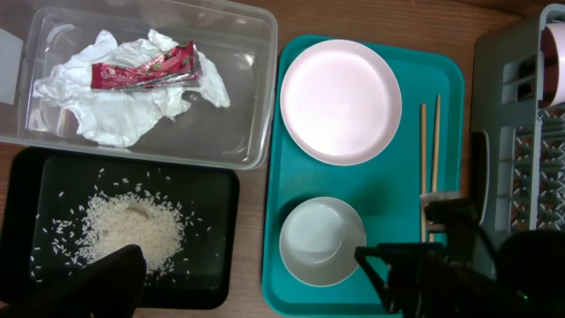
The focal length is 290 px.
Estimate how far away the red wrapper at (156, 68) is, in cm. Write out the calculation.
True span ≈ 13.2 cm
Endpoints: (91, 84), (198, 59)
Span in the image = √((198 − 91)² + (84 − 59)²) = 110 px
Depth = focal length × true span / span in the image = 290 × 13.2 / 110 = 34.8 cm
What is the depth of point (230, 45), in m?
0.41
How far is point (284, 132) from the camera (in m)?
0.43
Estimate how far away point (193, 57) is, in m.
0.37
